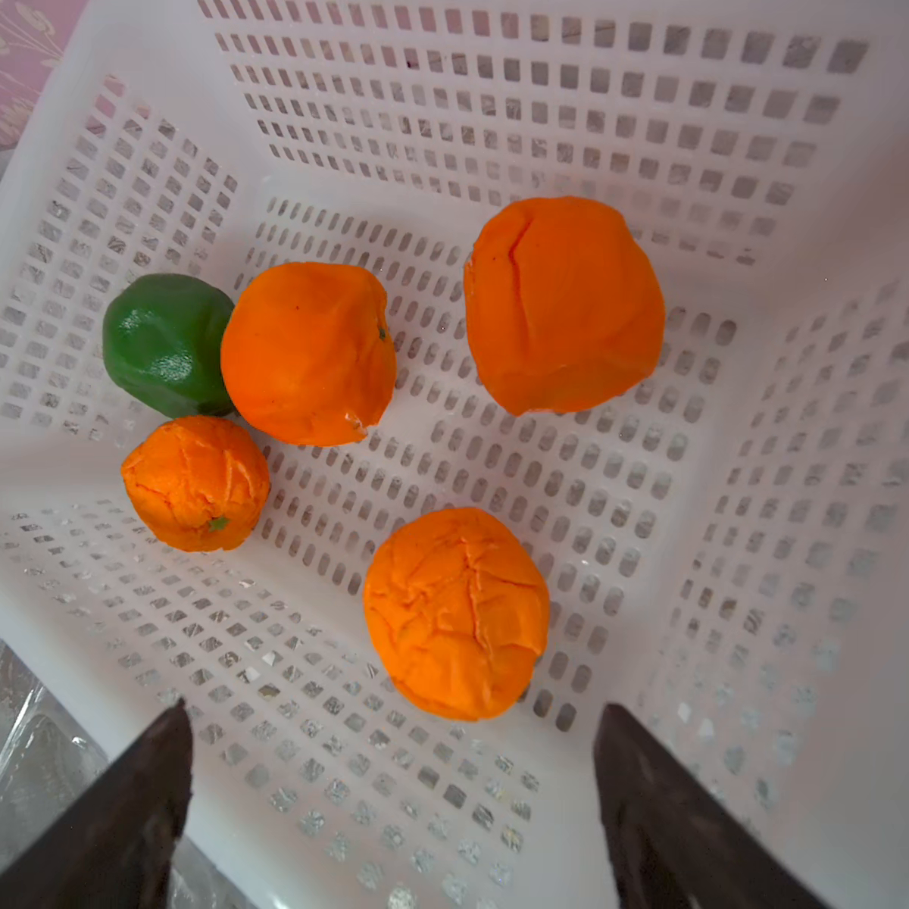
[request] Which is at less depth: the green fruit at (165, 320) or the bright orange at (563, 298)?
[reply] The bright orange.
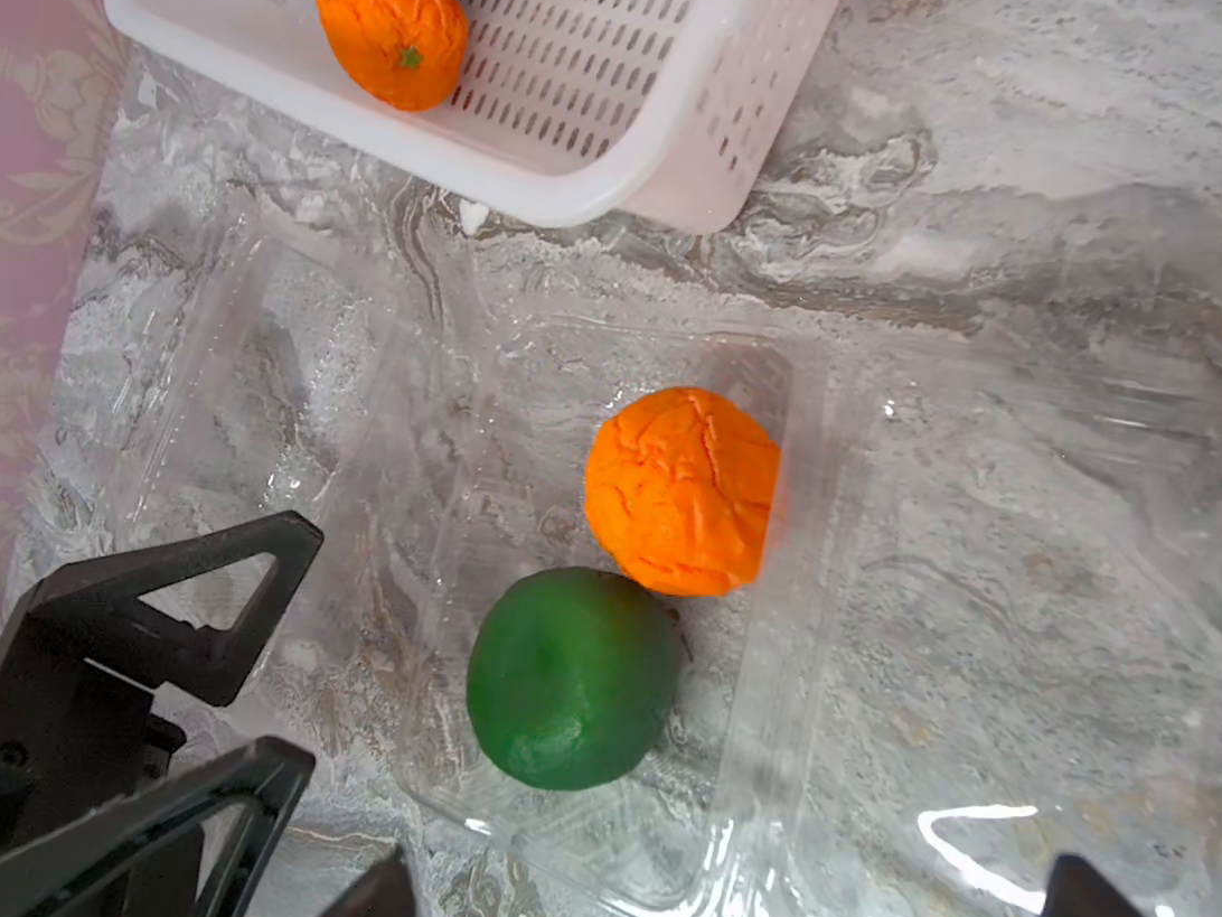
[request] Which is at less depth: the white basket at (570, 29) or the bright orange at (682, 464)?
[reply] The bright orange.
